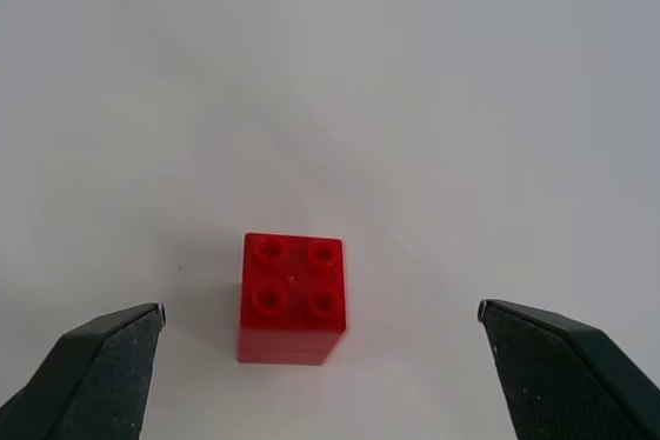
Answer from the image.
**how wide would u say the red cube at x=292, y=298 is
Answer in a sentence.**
The real width of the red cube at x=292, y=298 is roughly 2.9 centimetres.

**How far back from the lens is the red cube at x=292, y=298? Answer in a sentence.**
The camera sees the red cube at x=292, y=298 at a depth of 12.7 centimetres.

